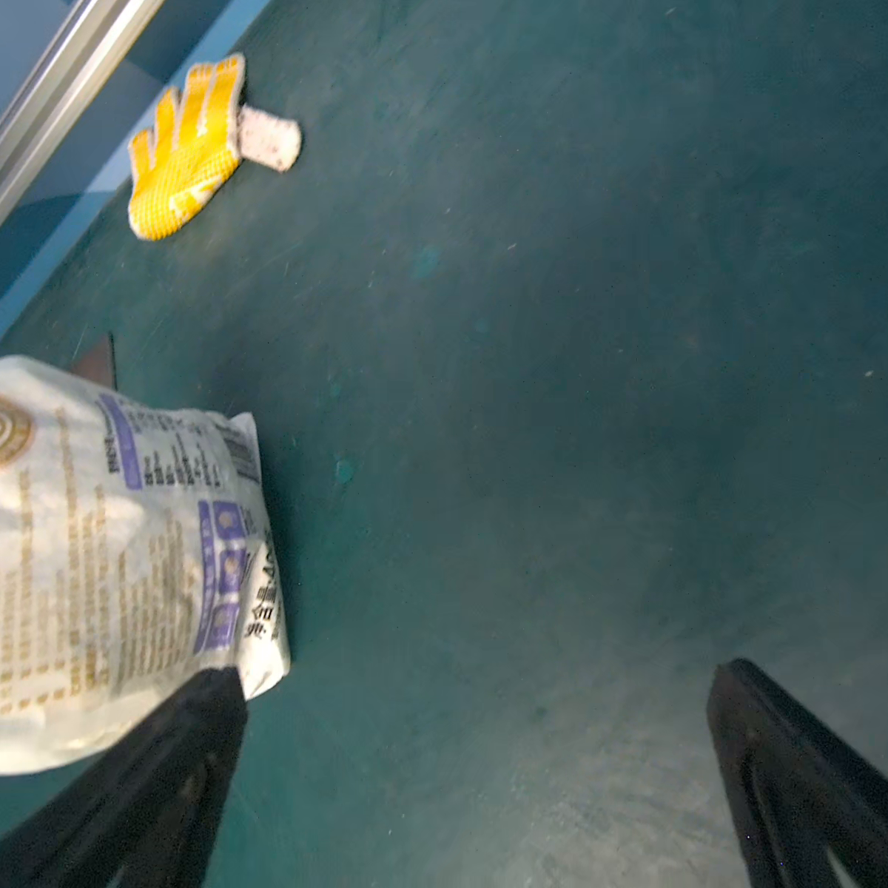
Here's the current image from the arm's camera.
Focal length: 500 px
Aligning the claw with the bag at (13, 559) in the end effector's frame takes 16.6 centimetres left and 3.6 centimetres down.
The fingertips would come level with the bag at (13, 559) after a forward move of 8.0 centimetres.
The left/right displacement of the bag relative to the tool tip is 16.6 centimetres left.
